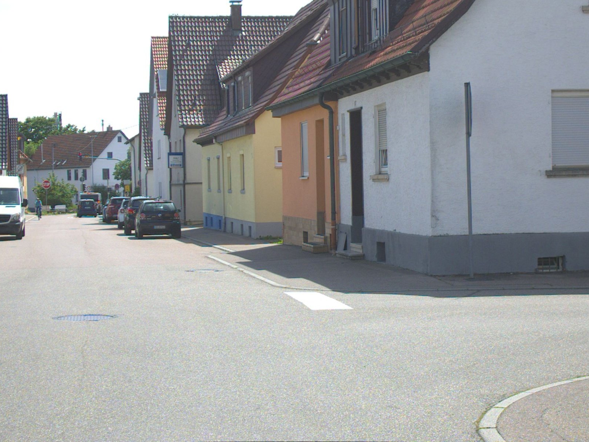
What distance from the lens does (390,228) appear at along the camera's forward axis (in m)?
25.0

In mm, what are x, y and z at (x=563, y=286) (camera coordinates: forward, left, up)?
(19571, -4179, -1011)

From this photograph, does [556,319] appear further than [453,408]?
Yes

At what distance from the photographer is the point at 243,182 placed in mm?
47652

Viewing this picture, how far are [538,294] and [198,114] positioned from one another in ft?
154

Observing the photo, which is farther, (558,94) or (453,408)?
(558,94)

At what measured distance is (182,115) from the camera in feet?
236

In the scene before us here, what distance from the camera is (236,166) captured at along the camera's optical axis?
48.8 meters

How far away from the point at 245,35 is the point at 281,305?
52.2 m

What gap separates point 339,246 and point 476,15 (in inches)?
374

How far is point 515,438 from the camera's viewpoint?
8.20 meters

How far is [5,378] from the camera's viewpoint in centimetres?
1052

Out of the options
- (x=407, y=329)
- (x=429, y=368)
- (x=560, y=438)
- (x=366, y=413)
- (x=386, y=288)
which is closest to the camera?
(x=560, y=438)

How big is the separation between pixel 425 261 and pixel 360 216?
5387mm

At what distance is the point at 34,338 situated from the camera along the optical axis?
1336cm

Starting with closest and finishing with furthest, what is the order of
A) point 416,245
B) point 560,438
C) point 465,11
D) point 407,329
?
point 560,438 < point 407,329 < point 465,11 < point 416,245

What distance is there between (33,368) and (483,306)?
23.7 ft

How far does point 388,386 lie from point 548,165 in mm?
12147

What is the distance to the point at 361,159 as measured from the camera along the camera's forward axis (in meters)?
27.5

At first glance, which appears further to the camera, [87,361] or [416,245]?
[416,245]

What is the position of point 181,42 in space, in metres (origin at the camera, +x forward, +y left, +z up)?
(69.22, 6.22, 9.73)

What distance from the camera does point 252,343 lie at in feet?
42.2

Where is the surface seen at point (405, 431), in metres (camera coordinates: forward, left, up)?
(8.37, -0.74, -1.39)
